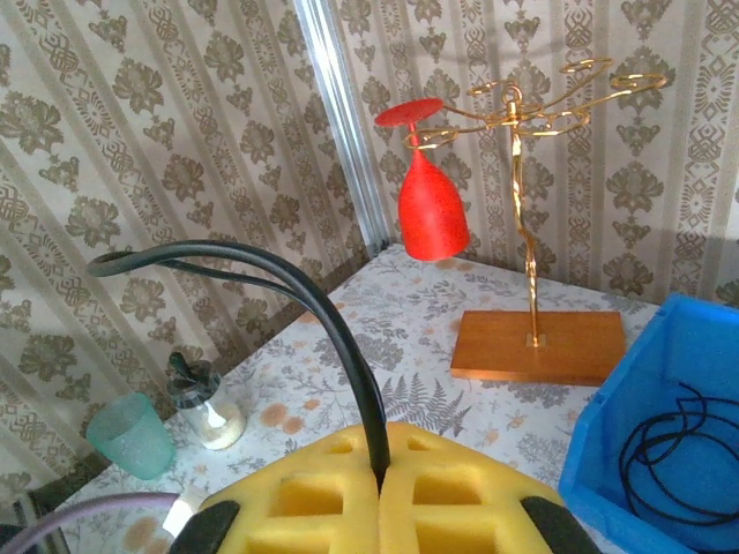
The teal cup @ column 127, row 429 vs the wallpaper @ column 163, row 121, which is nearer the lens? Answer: teal cup
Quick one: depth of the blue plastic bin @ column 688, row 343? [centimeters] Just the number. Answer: 47.4
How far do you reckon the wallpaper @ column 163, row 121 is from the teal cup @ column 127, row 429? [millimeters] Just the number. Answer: 423
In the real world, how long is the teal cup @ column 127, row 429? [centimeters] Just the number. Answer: 11.1
